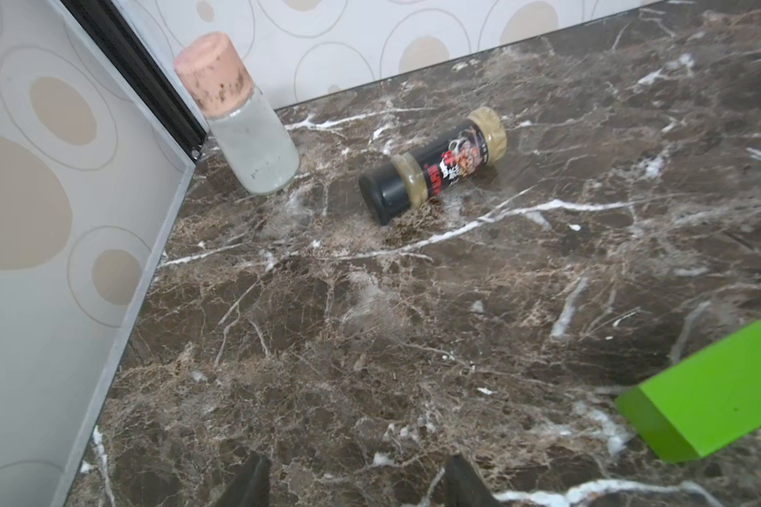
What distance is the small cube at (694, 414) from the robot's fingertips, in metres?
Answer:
About 0.141 metres straight-line.
